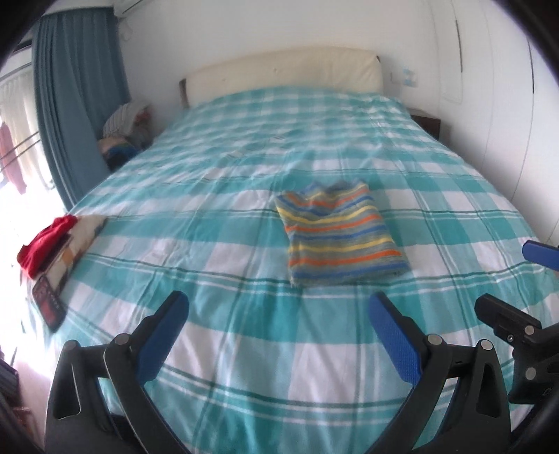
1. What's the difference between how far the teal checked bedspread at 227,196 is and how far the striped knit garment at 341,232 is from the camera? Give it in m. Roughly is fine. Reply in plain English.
The difference in camera distance, the teal checked bedspread at 227,196 minus the striped knit garment at 341,232, is 0.18 m.
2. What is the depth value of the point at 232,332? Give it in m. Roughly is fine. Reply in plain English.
The point at 232,332 lies at roughly 0.26 m from the camera.
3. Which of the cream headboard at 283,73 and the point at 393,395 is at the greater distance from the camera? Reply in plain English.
Of the cream headboard at 283,73 and the point at 393,395, the camera is farther from the cream headboard at 283,73.
